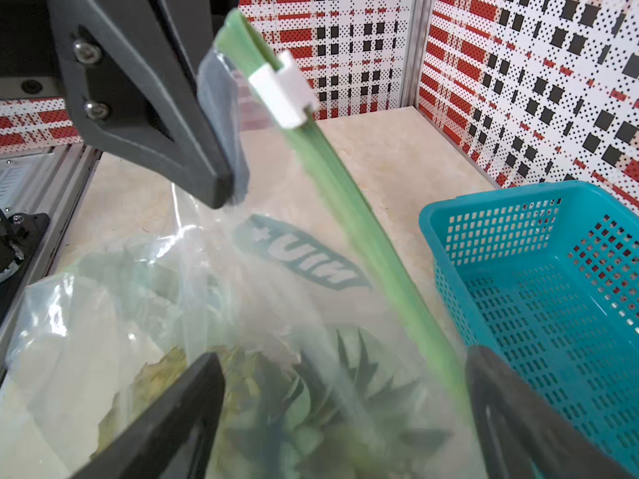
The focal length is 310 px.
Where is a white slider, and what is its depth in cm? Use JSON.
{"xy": [285, 91], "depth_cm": 8.1}
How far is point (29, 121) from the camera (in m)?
0.603
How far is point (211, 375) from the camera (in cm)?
8.8
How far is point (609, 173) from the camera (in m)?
0.426
